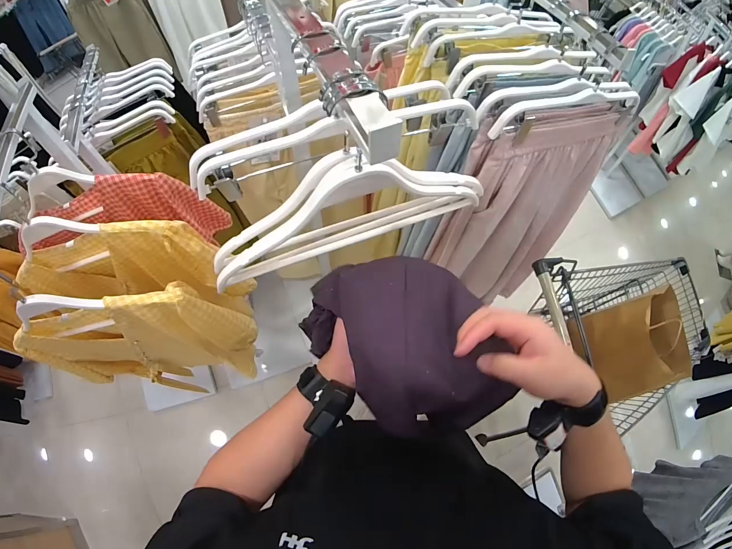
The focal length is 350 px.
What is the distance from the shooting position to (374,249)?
3.885 feet

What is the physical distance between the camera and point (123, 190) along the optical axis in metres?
0.448

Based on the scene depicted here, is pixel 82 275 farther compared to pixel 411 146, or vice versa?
pixel 411 146

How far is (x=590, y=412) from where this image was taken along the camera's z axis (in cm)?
29.9

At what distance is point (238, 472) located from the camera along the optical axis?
36.8cm

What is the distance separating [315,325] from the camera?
41.9 centimetres

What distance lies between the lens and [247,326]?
21.69 inches

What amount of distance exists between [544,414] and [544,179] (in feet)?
1.395

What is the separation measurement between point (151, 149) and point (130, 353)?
45.6cm

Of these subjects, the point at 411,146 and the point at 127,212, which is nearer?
the point at 127,212

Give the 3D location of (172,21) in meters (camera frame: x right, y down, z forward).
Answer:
(-1.010, -1.308, 1.287)

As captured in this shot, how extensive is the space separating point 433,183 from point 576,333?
62.2 cm

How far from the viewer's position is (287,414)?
0.420 meters

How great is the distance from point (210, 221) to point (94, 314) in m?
0.307

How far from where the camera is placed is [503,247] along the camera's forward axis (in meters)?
0.789

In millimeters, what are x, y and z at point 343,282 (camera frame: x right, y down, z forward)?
(-25, 9, 381)

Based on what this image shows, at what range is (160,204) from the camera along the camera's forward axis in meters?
0.510

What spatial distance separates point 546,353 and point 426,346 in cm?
11.8

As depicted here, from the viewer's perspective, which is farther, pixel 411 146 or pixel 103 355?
pixel 411 146

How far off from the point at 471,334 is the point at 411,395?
88 millimetres

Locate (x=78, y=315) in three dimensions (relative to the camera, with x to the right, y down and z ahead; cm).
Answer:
(-39.8, 6.7, 37.0)
